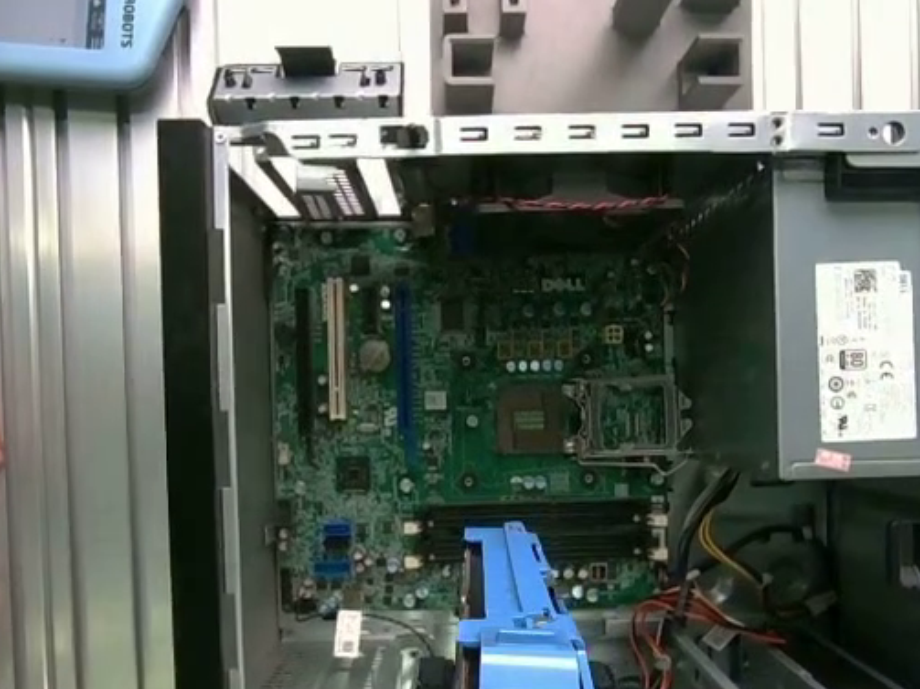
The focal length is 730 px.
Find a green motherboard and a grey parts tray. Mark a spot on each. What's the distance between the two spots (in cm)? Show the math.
Green motherboard: at (460, 392), depth ≈ 45.0 cm
Grey parts tray: at (536, 37), depth ≈ 46.1 cm
Gap in the image plane ≈ 23.3 cm
Depth gap = 46.1 − 45.0 = 1.1 cm
Total distance = √(gap in the image plane² + depth gap²) = √(23.3² + 1.1²) = 23.3 cm
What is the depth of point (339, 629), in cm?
39.1
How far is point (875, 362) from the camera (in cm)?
31.2
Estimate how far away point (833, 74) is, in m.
0.472
